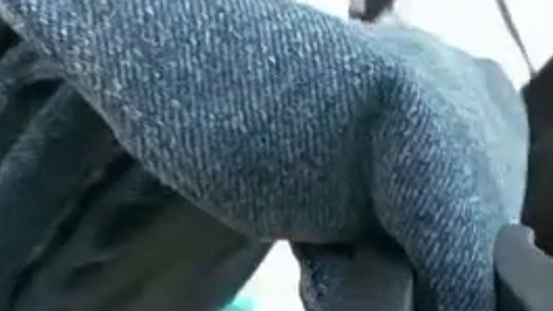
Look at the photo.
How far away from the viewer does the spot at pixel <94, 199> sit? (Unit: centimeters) ~15.0 cm
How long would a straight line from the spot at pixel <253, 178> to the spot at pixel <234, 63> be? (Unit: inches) ~0.7 in
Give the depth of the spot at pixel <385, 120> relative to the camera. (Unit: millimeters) ~102 mm
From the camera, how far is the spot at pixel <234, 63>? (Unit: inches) ~4.1 in
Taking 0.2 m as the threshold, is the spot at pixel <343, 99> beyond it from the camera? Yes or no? No
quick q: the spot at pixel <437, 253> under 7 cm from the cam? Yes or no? No
